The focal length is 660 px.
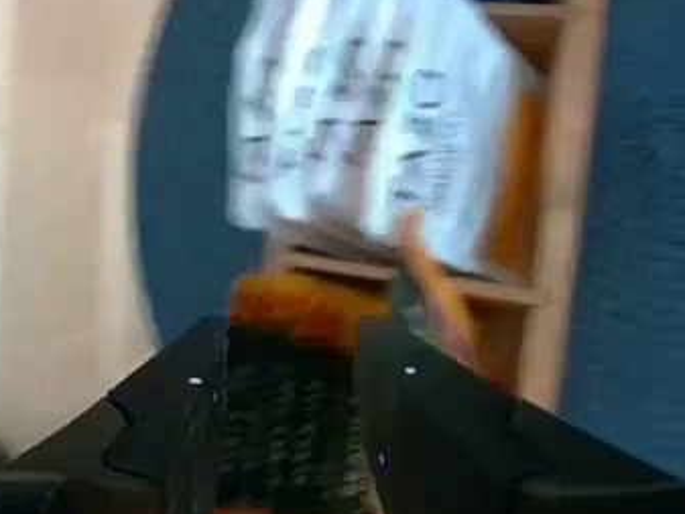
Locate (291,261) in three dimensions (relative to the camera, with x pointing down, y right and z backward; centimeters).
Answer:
(0.1, -1.3, -16.1)

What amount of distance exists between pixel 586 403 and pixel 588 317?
26mm

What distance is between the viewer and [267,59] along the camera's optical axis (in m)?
0.157

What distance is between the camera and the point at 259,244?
0.238 meters

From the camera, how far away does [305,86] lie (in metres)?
0.156

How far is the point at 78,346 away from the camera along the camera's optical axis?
0.797 feet

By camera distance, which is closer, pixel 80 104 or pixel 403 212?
pixel 403 212

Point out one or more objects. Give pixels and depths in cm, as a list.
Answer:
- white sachets (362, 92): 15.7 cm
- orange sachet (281, 447): 14.6 cm

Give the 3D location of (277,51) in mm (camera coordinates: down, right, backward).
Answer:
(-50, -16, -157)

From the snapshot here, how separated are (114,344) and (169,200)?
0.059 meters

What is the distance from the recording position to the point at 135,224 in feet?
0.806

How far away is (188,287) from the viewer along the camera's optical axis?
24.0 centimetres

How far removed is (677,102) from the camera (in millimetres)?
224

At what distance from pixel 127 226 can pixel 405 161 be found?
0.421 ft

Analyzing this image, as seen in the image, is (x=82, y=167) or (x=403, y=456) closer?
(x=403, y=456)

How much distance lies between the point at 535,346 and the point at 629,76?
0.354ft

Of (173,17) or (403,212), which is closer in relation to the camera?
(403,212)

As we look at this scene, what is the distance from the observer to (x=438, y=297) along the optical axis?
162 millimetres
